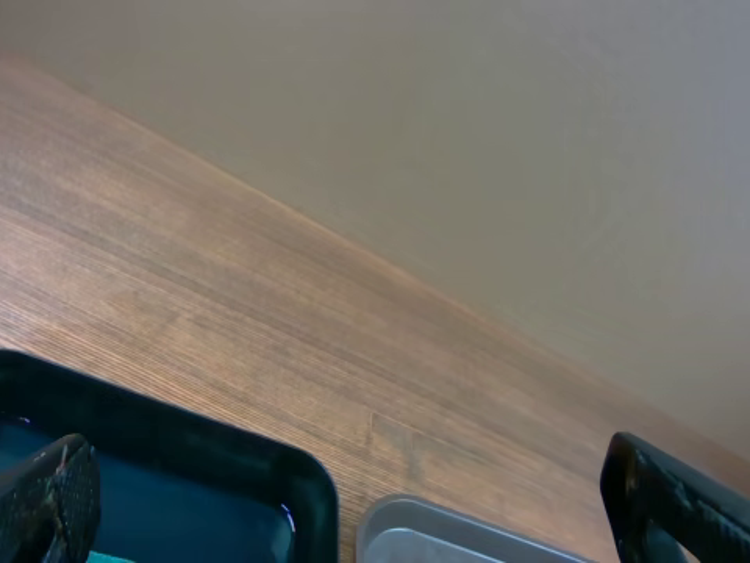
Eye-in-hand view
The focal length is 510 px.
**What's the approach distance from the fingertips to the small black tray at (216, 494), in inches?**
4.7 in.

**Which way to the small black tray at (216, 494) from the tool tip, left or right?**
Left.

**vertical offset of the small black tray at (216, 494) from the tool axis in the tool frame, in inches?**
5.7 in down.

